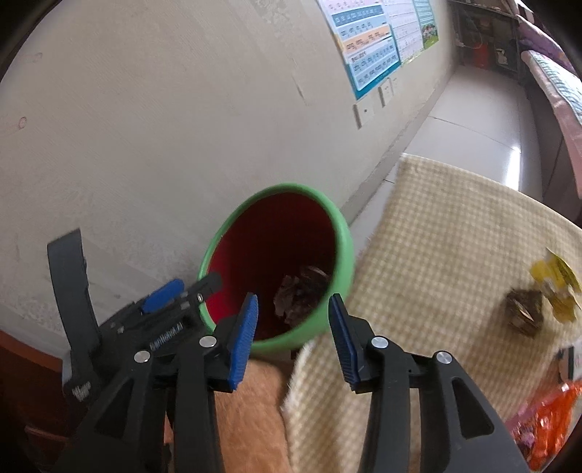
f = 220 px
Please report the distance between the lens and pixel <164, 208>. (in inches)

14.2

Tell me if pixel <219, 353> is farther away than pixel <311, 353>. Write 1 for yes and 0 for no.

0

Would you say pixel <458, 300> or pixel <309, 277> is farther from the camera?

pixel <309, 277>

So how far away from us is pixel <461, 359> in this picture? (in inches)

6.5

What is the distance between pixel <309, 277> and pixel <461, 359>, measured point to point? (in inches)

12.8

